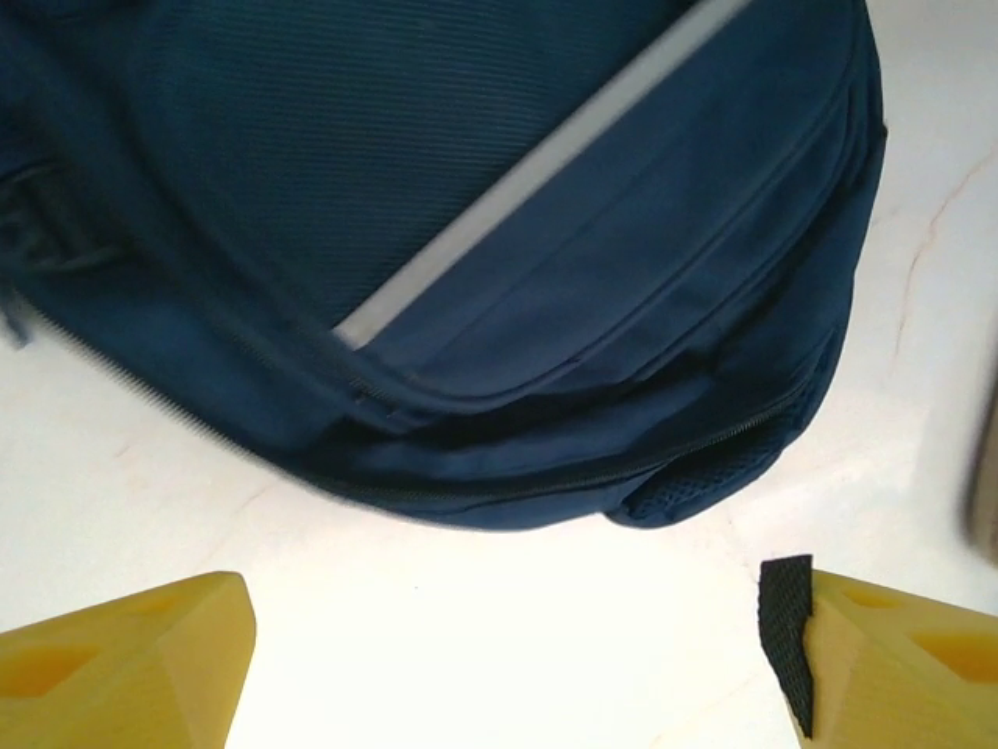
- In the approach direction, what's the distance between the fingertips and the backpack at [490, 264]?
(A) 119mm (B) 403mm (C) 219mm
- A
